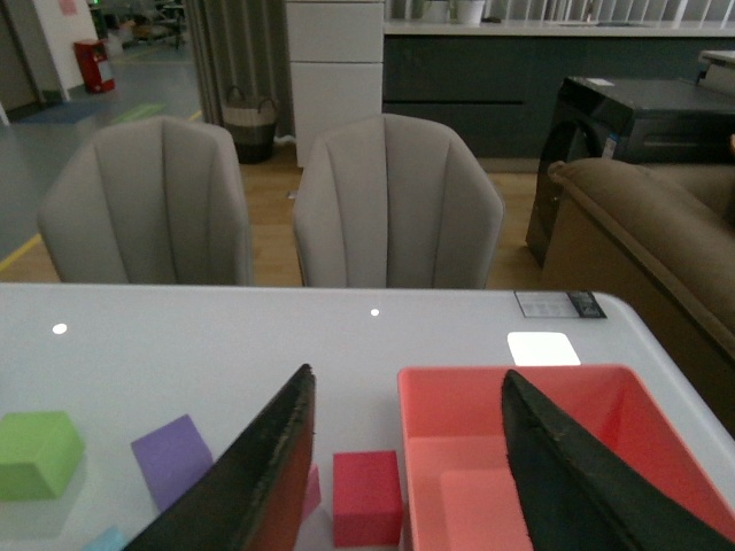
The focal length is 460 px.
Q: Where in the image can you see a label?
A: (557, 303)
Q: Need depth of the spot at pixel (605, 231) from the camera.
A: Roughly 135.2 cm
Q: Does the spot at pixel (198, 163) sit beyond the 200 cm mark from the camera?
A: No
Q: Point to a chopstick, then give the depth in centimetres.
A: No chopstick in this image
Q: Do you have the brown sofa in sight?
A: Yes
